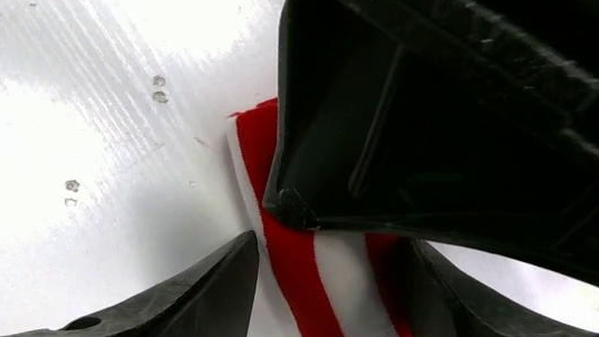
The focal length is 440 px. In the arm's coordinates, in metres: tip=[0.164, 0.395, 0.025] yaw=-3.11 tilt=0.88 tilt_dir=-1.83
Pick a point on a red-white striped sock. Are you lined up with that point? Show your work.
Red-white striped sock: pixel (336, 277)
Spot straight below the gripper: (328, 243)
Offset right in the image ~ -0.005 m
Offset up in the image ~ -0.006 m
Image right, in the arm's axes = (cos(yaw), sin(yaw)) = (cos(-3.11), sin(-3.11)) = (-1.000, -0.032)
Image up, in the arm's axes = (-sin(yaw), cos(yaw)) = (0.032, -1.000)
Move = offset right * image right + offset up * image up = -0.005 * (-1.000, -0.032) + (-0.006) * (0.032, -1.000) = (0.005, 0.006) m
Goal = tip + move = (0.164, 0.395) + (0.005, 0.006) = (0.169, 0.401) m
Length of the move = sqrt(0.005**2 + 0.006**2) = 0.008 m
Lined up (within 0.02 m)? 0.008 < 0.02, so yes
